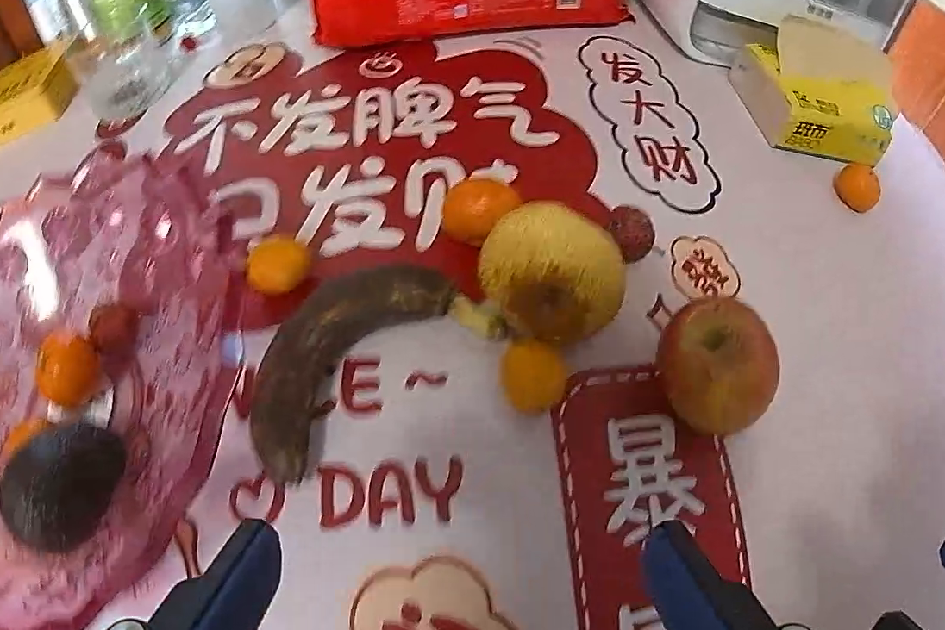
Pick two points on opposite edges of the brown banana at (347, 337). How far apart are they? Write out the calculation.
Real size ≈ 12.0 cm
Opposite edges: (253, 446), (410, 265)
Apparent size = √((410 - 253)² + (446 - 265)²) = 240 px
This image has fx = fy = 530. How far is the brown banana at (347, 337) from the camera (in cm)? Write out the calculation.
Distance from the camera = focal length · real size / apparent size = 530 · 12.0 / 240 = 26.5 cm
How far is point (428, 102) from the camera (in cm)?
35.6
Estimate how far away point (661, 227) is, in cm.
31.5
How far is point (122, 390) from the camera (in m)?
0.265
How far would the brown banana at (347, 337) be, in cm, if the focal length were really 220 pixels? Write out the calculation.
Distance from the camera = focal length · real size / apparent size = 220 · 12.0 / 240 = 11.0 cm
